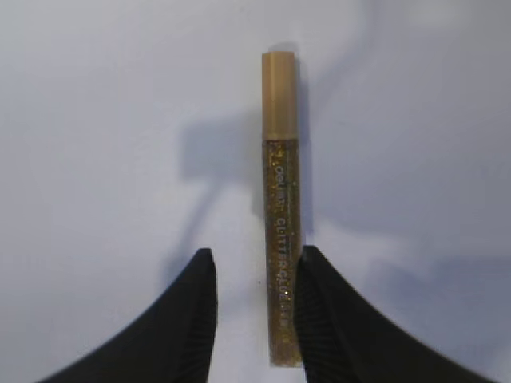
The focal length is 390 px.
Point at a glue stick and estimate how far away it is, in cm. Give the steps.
Position in the image: (279, 230)
Edge pixels: (278, 51), (286, 366)
Apparent span = √((286 − 278)² + (366 − 51)²) = 315 px
Real span ≈ 12.7 cm
Distance = focal length × real span / apparent span = 390 × 12.7 / 315 = 15.7 cm
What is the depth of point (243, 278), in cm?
17.5
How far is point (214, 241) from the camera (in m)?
0.17
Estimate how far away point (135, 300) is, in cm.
18.1
